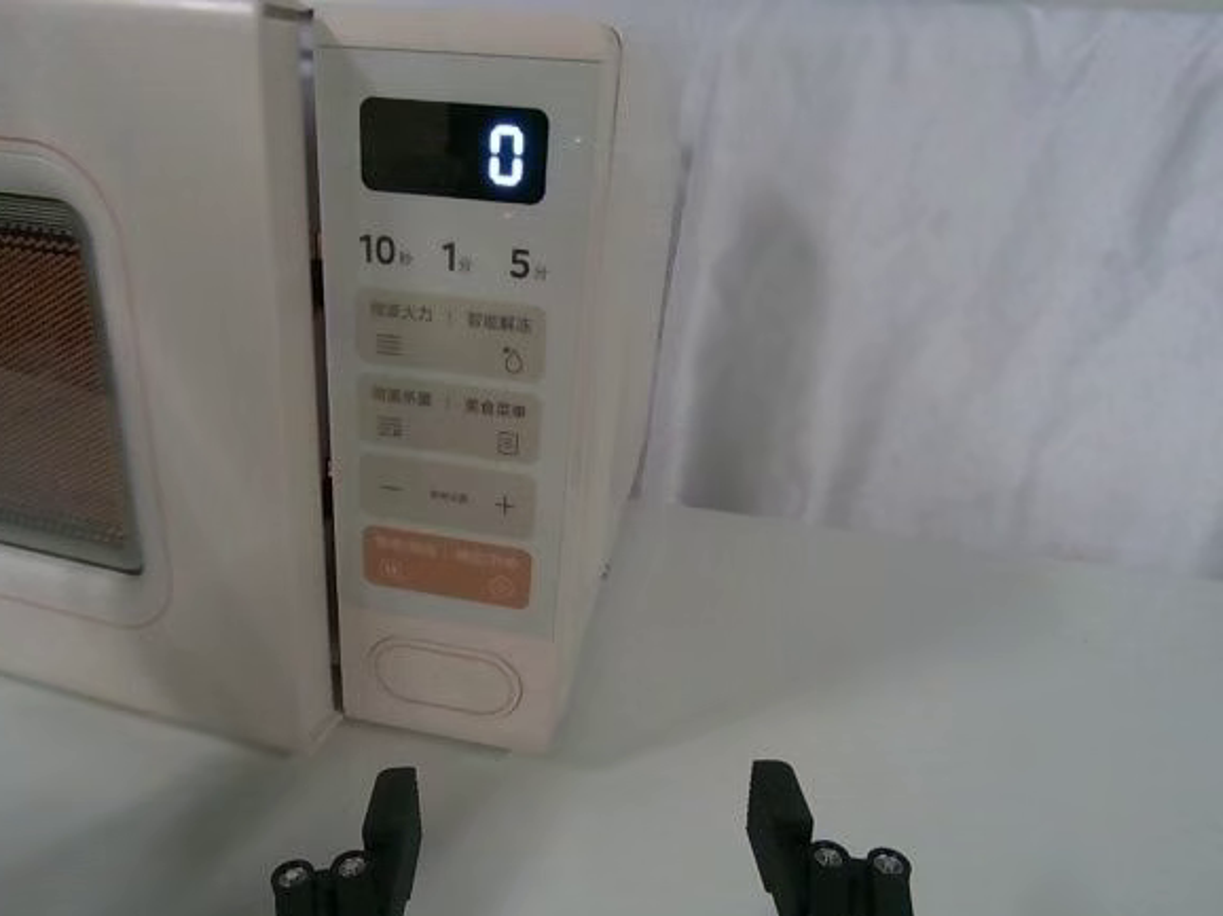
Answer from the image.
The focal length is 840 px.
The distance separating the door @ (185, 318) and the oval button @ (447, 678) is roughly 15.1 cm.
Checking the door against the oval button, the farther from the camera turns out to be the oval button.
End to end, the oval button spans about 5.8 cm.
